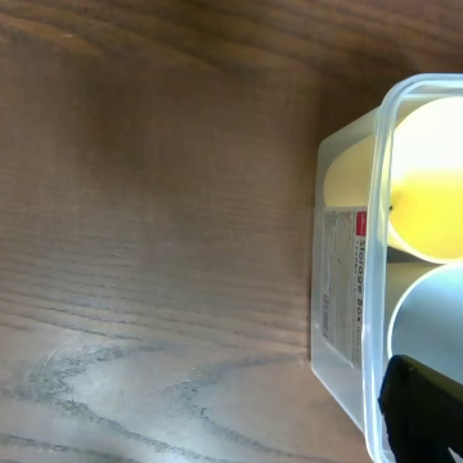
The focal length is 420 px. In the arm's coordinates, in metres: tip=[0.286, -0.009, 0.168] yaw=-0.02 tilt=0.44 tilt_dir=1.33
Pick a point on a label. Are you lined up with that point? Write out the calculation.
Label: at (344, 220)
Where the gripper would land: (145, 277)
Offset right in the picture ≈ 0.104 m
Offset up in the picture ≈ 0.038 m
Picture right, in the arm's axes = (cos(yaw), sin(yaw)) = (cos(-0.02), sin(-0.02)) = (1.000, -0.020)
Picture up, in the arm's axes = (-sin(yaw), cos(yaw)) = (0.020, 1.000)
Move = offset right · picture right + offset up · picture up = 0.104 · (1.000, -0.020) + 0.038 · (0.020, 1.000) = (0.105, 0.036) m
Goal = tip + move = (0.286, -0.009) + (0.105, 0.036) = (0.391, 0.027) m
Length of the move = √(0.105² + 0.036²) = 0.111 m
Lined up (within 0.02 m)? 0.111 ≥ 0.02, so no
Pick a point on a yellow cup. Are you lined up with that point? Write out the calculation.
Yellow cup: at (458, 153)
Where the gripper would land: (145, 277)
Offset right in the picture ≈ 0.165 m
Offset up in the picture ≈ 0.074 m
Picture right, in the arm's axes = (cos(yaw), sin(yaw)) = (cos(-0.02), sin(-0.02)) = (1.000, -0.020)
Picture up, in the arm's axes = (-sin(yaw), cos(yaw)) = (0.020, 1.000)
Move = offset right · picture right + offset up · picture up = 0.165 · (1.000, -0.020) + 0.074 · (0.020, 1.000) = (0.166, 0.071) m
Goal = tip + move = (0.286, -0.009) + (0.166, 0.071) = (0.452, 0.062) m
Length of the move = √(0.166² + 0.071²) = 0.181 m
Lined up (within 0.02 m)? 0.181 ≥ 0.02, so no
